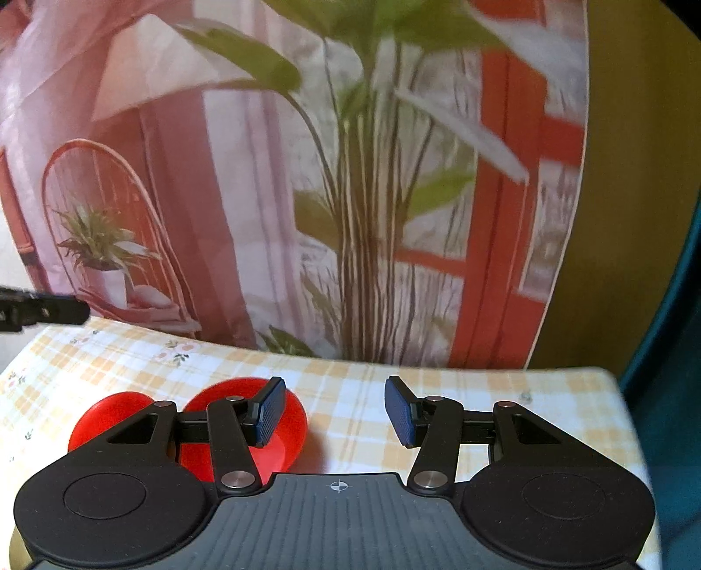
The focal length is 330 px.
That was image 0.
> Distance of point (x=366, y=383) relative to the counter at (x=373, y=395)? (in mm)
19 mm
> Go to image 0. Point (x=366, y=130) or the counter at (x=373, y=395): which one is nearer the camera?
point (x=366, y=130)
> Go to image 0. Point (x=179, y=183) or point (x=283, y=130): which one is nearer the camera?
point (x=283, y=130)
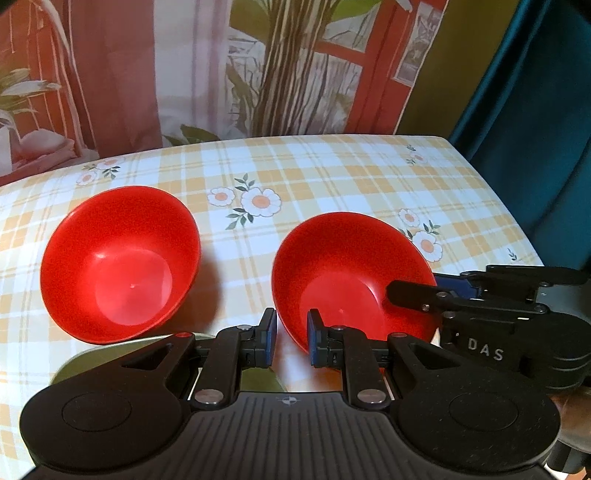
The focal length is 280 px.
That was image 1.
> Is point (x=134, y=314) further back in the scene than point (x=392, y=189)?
no
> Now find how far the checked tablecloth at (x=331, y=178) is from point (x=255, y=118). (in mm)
157 mm
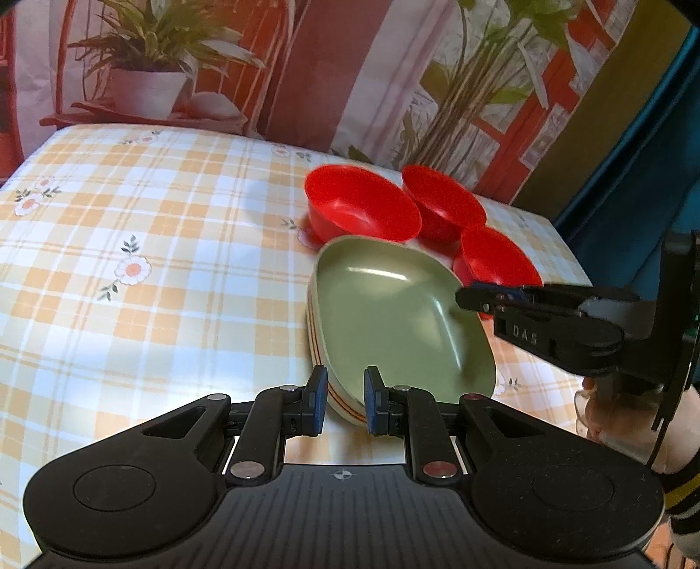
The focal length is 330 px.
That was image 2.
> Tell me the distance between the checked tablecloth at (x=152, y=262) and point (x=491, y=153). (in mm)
529 mm
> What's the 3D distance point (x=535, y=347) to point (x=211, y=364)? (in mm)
191 mm
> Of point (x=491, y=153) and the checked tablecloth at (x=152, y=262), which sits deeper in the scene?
point (x=491, y=153)
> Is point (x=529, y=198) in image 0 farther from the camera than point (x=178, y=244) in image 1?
yes
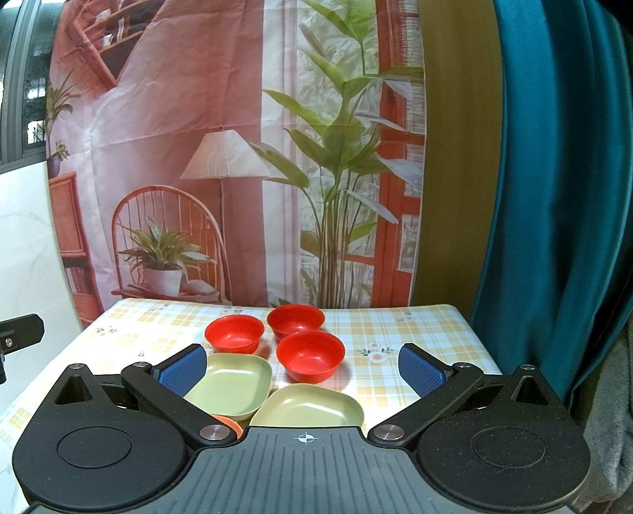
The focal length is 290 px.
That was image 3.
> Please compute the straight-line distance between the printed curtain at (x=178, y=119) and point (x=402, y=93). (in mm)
574 mm
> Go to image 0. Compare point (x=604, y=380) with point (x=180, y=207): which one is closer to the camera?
point (x=604, y=380)
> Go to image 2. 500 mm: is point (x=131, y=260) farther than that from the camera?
no
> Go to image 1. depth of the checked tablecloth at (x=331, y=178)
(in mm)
281 mm
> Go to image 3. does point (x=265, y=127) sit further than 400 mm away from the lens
yes
